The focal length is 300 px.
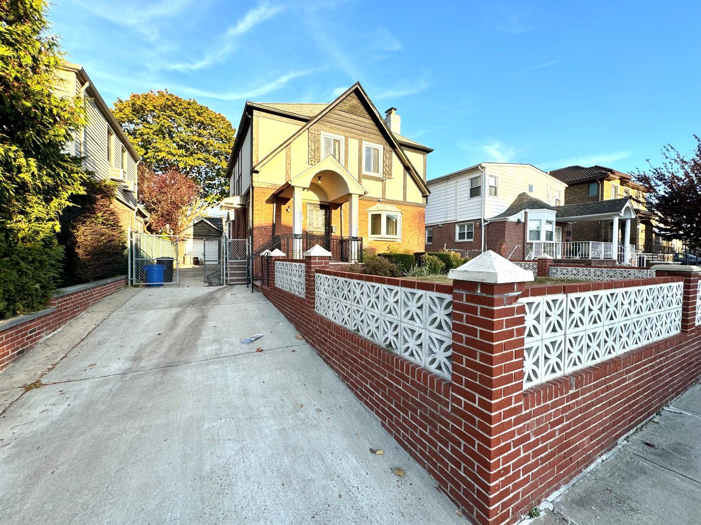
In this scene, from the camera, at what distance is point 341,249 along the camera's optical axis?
37.0ft

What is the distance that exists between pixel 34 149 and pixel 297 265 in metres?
4.39

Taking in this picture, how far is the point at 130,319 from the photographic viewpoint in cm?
582

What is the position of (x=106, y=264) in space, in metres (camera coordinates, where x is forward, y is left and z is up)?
(8.25, 6.73, -0.07)

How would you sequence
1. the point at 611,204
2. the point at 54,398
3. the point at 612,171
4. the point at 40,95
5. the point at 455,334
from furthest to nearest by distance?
the point at 612,171, the point at 611,204, the point at 40,95, the point at 54,398, the point at 455,334

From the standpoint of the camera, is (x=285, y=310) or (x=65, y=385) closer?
(x=65, y=385)

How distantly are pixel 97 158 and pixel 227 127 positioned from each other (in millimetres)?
18237

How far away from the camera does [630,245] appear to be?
19.7 meters

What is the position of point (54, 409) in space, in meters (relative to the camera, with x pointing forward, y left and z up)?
(3.04, 3.02, -1.50)

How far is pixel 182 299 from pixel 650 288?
28.6 ft

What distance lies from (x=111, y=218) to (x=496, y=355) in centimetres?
1079

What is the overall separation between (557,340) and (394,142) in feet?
42.0

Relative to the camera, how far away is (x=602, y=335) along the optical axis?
2703 millimetres

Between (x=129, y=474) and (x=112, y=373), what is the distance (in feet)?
6.83

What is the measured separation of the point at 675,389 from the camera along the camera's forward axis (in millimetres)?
3646

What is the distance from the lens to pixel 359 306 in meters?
3.52

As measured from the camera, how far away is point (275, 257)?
24.7ft

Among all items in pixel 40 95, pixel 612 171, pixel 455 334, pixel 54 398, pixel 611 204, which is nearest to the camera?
pixel 455 334

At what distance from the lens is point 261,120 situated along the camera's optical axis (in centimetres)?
1137

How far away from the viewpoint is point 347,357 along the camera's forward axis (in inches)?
144

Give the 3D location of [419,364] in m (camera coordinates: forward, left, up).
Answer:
(2.54, -0.59, -0.87)

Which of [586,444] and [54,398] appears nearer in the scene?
[586,444]

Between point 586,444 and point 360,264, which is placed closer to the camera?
point 586,444
